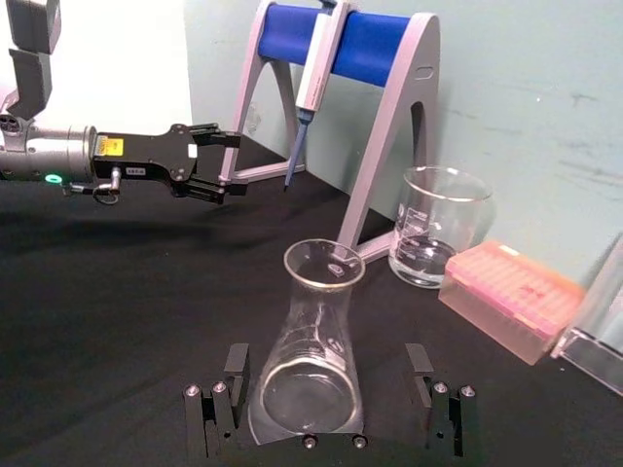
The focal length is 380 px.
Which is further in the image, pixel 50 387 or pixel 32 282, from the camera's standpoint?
pixel 32 282

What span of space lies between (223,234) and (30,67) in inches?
10.58

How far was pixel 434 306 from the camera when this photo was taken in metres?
0.415

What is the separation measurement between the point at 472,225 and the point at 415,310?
110 millimetres

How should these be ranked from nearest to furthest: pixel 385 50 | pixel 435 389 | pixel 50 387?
pixel 435 389 < pixel 50 387 < pixel 385 50

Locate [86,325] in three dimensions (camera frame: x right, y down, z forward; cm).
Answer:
(-20.5, 8.4, 34.9)

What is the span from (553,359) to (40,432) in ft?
1.412

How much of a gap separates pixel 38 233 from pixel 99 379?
10.48 inches

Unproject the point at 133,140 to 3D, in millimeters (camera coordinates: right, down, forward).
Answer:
(-179, -95, 389)

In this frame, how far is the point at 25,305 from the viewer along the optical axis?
36.7cm

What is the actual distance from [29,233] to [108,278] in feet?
0.506

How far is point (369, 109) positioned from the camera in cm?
56.5

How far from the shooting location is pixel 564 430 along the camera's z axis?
299 mm

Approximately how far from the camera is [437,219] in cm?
39.7

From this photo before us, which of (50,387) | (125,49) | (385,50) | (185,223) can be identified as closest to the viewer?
(50,387)

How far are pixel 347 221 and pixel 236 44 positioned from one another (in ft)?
1.912

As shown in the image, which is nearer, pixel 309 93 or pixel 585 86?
pixel 585 86

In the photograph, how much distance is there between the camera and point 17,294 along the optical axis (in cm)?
37.8

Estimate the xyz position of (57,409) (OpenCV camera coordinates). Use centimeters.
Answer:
(-18.3, 12.8, 27.7)

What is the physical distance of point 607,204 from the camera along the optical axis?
13.99 inches

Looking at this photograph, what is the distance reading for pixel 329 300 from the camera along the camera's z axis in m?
0.208

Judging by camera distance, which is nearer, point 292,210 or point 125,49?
point 292,210

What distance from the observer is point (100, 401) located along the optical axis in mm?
285
